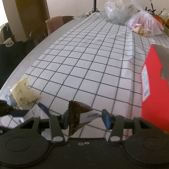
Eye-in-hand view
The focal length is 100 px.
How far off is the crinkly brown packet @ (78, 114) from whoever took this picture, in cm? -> 12.0 centimetres
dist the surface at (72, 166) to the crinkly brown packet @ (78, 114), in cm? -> 8.6 centimetres
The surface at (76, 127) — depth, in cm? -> 11.9 centimetres
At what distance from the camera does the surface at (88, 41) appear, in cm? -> 39.0 centimetres
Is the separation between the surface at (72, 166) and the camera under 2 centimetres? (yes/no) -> no
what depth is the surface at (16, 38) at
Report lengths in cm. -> 143.7 centimetres
